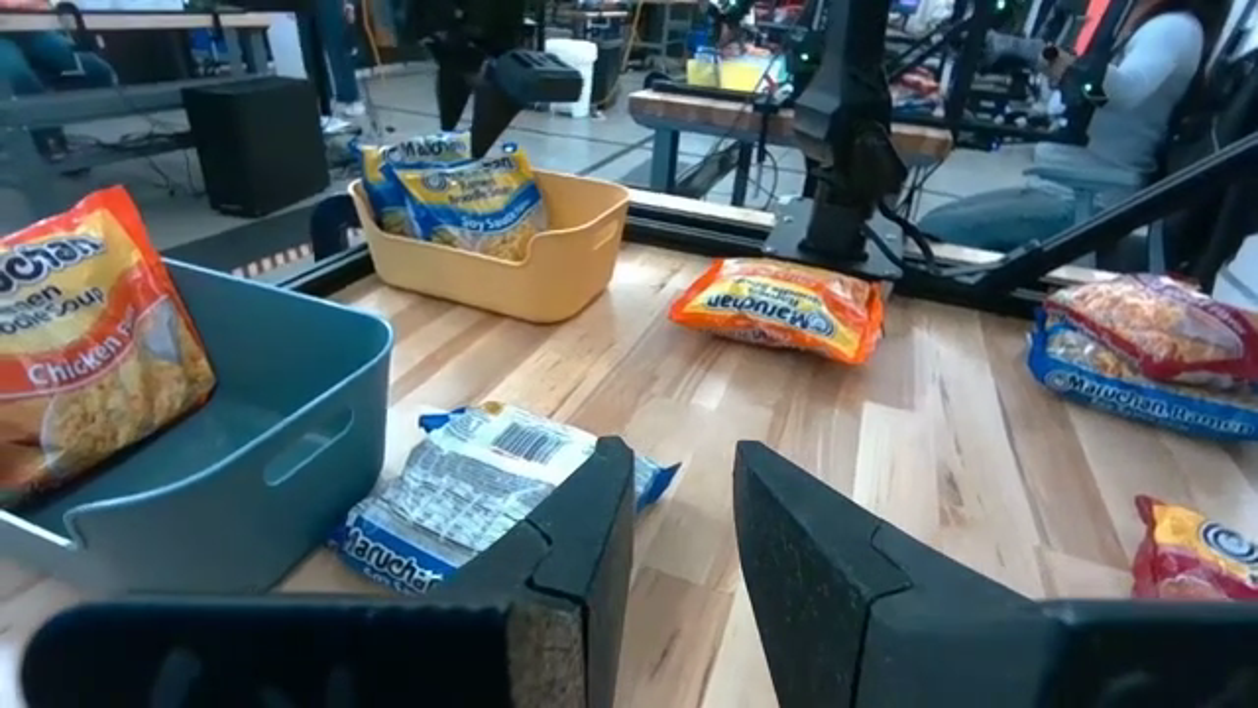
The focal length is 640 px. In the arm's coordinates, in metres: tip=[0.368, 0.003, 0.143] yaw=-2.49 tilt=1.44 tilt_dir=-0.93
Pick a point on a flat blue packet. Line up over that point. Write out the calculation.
Flat blue packet: at (462, 494)
Spot straight below the gripper: below the picture
Error right in the picture ≈ -0.076 m
Error up in the picture ≈ 0.130 m
Picture right, in the arm's axes = (cos(yaw), sin(yaw)) = (cos(-2.49), sin(-2.49)) = (-0.795, -0.606)
Picture up, in the arm's axes = (-sin(yaw), cos(yaw)) = (0.606, -0.795)
Move = error right × picture right + error up × picture up = -0.076 × (-0.795, -0.606) + 0.130 × (0.606, -0.795) = (0.139, -0.057) m
New position = tip + move = (0.368, 0.003) + (0.139, -0.057) = (0.507, -0.054) m
Length of the move = √(0.139² + (-0.057)²) = 0.150 m
Already lined up (within 0.02 m)? 0.150 ≥ 0.02, so no
